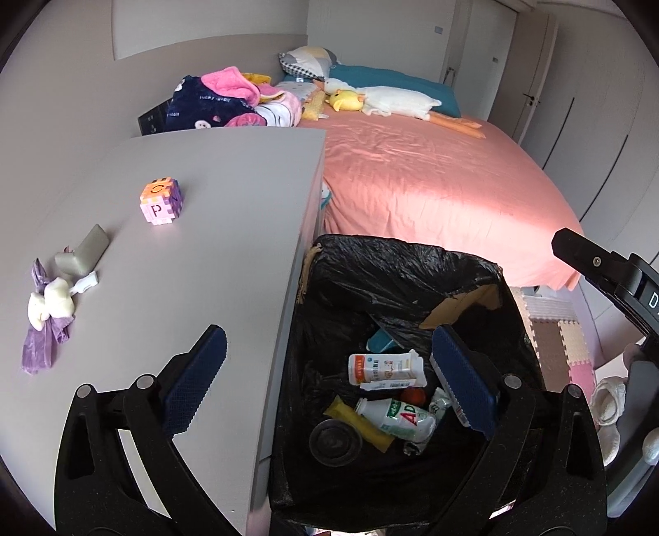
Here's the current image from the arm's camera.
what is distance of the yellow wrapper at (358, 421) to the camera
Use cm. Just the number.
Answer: 36.3
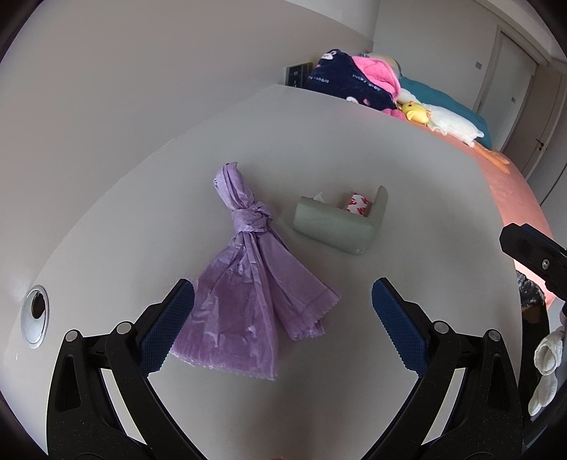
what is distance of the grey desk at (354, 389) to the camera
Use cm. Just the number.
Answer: 9.8
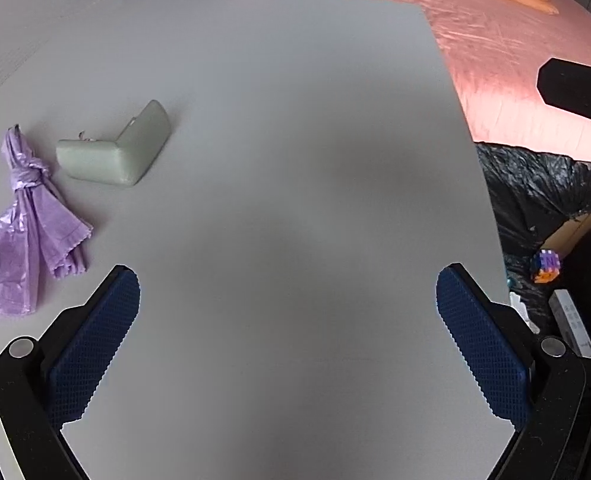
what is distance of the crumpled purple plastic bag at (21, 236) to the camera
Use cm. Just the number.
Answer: 18.5
